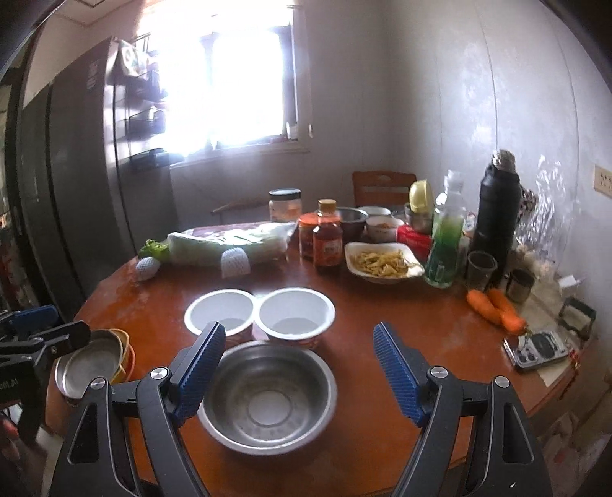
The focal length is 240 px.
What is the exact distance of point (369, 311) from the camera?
38.8 centimetres

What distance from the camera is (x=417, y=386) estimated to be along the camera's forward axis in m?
0.07

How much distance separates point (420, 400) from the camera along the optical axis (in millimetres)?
63

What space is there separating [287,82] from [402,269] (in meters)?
1.45

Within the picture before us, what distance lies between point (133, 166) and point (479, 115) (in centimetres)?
159.1

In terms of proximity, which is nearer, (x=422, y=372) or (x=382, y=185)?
(x=422, y=372)

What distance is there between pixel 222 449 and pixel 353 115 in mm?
1641

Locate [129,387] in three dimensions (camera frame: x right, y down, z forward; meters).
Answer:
(-0.064, 0.047, 0.061)

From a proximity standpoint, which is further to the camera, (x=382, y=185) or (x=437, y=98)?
(x=382, y=185)

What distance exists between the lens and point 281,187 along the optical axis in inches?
57.39

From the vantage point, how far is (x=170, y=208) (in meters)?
1.30

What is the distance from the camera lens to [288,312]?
36.5 cm

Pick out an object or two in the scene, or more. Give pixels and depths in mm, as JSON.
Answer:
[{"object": "green bottle", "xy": [444, 249], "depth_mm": 398}, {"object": "wrapped cabbage", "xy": [226, 243], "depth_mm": 506}, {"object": "black flask", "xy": [495, 214], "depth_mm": 347}, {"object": "steel bowl", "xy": [268, 394], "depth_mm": 250}, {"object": "sauce bottle", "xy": [327, 239], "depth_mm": 473}]

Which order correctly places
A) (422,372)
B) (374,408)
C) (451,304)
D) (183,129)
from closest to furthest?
(422,372) → (374,408) → (451,304) → (183,129)

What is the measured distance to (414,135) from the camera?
1168 millimetres

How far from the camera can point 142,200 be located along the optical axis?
0.98 meters

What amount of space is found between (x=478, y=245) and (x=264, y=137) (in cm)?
139.8

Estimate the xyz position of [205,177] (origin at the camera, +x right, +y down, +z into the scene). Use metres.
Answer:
(-0.619, -0.539, 1.365)
